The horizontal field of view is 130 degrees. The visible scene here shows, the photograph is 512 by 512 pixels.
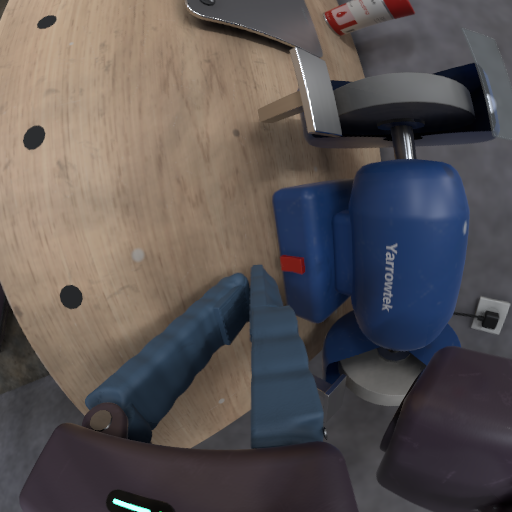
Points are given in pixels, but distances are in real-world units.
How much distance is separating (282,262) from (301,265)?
0.075ft

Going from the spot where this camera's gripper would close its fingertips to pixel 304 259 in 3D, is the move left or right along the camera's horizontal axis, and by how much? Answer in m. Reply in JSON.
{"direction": "right", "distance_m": 0.049}

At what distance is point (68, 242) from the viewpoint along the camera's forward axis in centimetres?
12.0

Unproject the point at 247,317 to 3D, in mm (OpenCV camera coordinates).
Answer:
(-6, 46, 166)

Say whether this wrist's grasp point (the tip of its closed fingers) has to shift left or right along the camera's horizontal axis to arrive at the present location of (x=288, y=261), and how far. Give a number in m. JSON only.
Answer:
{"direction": "right", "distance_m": 0.035}

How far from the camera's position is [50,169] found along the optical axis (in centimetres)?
10.2

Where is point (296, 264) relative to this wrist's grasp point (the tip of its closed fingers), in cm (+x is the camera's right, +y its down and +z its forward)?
(4.2, -1.6, 2.6)

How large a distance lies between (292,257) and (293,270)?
0.54 inches

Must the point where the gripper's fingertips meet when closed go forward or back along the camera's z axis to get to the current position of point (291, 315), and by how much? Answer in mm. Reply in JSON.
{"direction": "back", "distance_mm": 86}

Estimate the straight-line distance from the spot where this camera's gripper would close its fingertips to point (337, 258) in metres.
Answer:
0.092

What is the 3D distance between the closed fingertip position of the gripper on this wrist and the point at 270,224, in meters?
0.075

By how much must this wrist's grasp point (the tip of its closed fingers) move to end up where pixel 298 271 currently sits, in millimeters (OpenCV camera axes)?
(44, -9, 27)

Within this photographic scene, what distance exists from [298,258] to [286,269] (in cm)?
2.1

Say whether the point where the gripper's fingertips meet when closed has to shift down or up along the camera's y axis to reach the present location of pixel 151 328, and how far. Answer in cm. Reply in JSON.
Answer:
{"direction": "down", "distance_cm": 3.6}

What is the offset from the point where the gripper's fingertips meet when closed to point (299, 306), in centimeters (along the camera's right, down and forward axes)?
(5.0, 3.2, 5.2)

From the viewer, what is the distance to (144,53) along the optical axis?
119 mm

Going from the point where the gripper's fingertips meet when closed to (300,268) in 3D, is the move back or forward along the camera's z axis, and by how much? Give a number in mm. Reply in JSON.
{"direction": "forward", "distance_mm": 24}

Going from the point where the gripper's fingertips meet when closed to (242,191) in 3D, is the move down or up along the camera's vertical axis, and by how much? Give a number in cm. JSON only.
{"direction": "up", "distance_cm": 8.6}

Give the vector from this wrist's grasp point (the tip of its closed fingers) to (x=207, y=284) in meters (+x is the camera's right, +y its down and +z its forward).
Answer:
(-0.041, 0.001, 0.007)

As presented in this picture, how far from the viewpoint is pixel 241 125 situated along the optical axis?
19.4 centimetres
